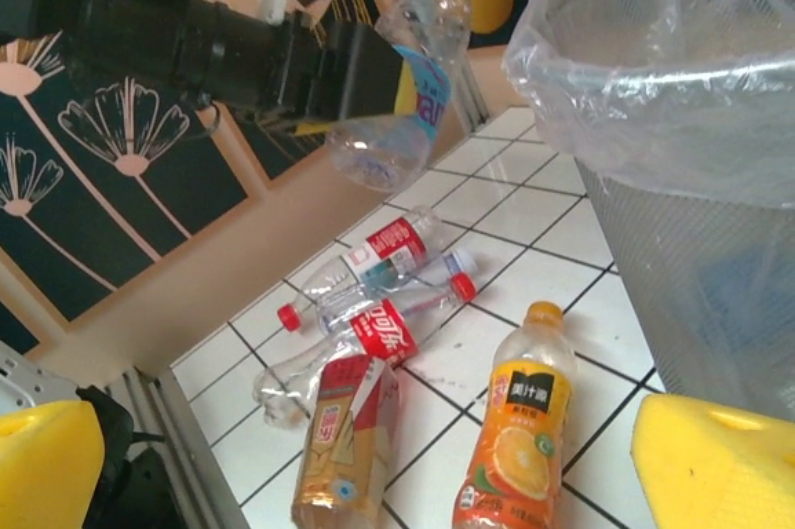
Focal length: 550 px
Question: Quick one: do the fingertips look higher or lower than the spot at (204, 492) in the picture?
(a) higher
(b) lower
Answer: (a) higher

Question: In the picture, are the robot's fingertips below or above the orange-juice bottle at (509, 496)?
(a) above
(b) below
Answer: (a) above

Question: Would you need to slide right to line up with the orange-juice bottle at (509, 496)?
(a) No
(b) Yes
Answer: (b) Yes

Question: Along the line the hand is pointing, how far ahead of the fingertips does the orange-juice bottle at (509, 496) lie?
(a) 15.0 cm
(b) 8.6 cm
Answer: (a) 15.0 cm

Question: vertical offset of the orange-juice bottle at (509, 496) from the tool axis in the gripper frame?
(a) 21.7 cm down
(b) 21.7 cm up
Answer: (a) 21.7 cm down

